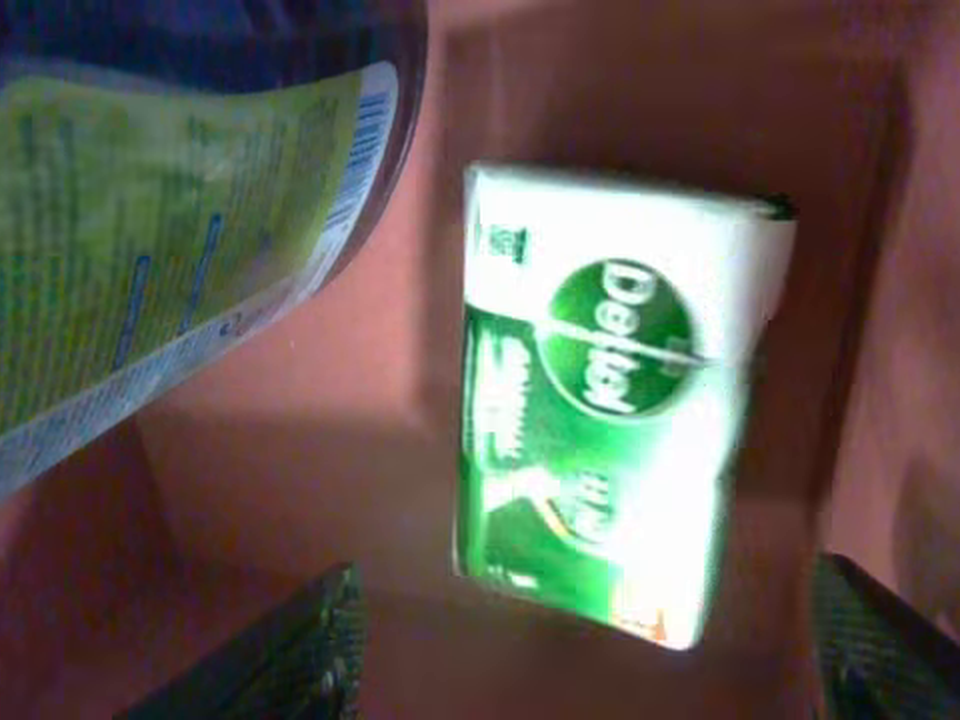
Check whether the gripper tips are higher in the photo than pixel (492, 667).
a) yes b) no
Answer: a) yes
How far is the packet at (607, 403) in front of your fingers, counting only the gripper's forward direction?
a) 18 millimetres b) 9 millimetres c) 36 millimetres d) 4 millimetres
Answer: c) 36 millimetres
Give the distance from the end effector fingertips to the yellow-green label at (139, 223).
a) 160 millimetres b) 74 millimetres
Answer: b) 74 millimetres
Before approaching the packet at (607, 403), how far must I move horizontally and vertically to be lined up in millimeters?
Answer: 7 millimetres right, 13 millimetres up
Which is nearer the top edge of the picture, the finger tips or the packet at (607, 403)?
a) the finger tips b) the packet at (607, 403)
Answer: b) the packet at (607, 403)
